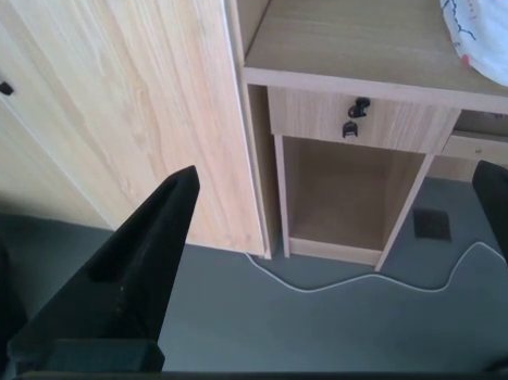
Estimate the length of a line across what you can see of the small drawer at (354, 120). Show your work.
Real size ~ 29.4 cm
Opposite edges: (269, 111), (450, 131)
Size in the image = sqrt((450 - 269)**2 + (131 - 111)**2) = 182 px
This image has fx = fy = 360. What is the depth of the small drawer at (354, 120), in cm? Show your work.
Depth = focal length * real size / size in the image = 360 * 29.4 / 182 = 58.2 cm
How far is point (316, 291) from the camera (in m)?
1.09
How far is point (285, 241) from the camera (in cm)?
104.5
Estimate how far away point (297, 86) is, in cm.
53.1
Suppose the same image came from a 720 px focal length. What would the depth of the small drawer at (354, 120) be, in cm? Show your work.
Depth = focal length * real size / size in the image = 720 * 29.4 / 182 = 116.3 cm
